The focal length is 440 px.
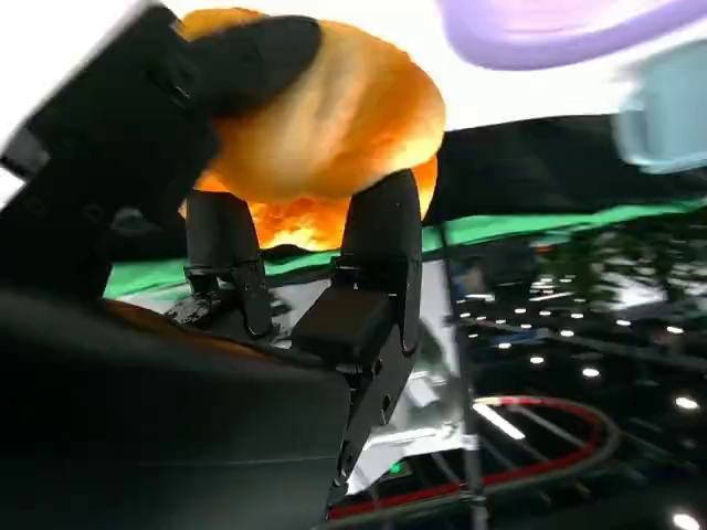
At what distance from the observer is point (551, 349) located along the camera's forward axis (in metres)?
4.681

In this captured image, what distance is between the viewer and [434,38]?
27.8 cm

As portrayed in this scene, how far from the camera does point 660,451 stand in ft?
11.820

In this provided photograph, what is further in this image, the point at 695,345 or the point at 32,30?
the point at 695,345

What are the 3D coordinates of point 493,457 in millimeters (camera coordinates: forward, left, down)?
(3982, -1291, 1748)

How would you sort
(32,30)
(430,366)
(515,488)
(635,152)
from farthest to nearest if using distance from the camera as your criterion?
(515,488) → (430,366) → (635,152) → (32,30)

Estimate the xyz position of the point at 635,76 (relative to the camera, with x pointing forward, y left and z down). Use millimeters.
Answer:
(398, -262, -179)

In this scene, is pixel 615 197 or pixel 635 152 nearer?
pixel 635 152

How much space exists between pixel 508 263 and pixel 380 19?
3.302 meters

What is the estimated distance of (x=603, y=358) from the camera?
15.228ft

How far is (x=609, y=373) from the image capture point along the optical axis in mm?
4608

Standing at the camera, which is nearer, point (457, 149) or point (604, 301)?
point (457, 149)

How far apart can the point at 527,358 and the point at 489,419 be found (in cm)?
81.1

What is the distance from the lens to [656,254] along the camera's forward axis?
3.494 metres

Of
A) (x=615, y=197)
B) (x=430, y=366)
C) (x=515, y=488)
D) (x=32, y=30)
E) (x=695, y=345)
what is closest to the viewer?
(x=32, y=30)

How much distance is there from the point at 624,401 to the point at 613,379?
33.4 centimetres

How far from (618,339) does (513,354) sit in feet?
3.615

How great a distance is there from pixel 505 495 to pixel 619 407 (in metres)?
1.727

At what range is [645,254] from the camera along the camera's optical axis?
353.2cm

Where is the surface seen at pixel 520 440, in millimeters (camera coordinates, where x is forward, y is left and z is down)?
(4145, -1611, 1650)

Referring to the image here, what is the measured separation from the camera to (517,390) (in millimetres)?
4678

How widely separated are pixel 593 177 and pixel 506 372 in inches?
167.30

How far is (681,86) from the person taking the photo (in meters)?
0.359
